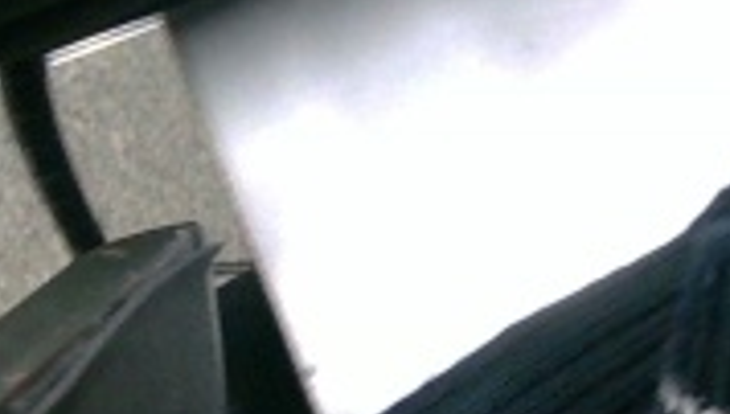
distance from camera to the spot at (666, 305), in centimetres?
The camera is 9.4 centimetres from the spot at (666, 305).
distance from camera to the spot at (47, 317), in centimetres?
The camera is 8.2 centimetres from the spot at (47, 317).
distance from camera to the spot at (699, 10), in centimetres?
The camera is 13.4 centimetres from the spot at (699, 10).
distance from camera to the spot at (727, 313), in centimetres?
The camera is 8.2 centimetres from the spot at (727, 313).
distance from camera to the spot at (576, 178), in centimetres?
The camera is 12.7 centimetres from the spot at (576, 178).
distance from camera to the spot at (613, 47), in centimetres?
The camera is 13.4 centimetres from the spot at (613, 47).
